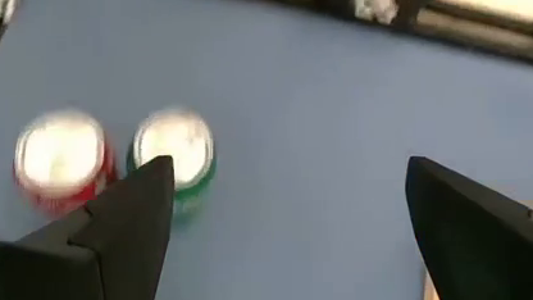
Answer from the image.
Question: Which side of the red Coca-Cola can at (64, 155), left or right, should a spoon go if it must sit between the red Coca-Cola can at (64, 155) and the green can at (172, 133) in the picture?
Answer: right

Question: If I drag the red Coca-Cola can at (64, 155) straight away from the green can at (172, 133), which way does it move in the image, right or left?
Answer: left

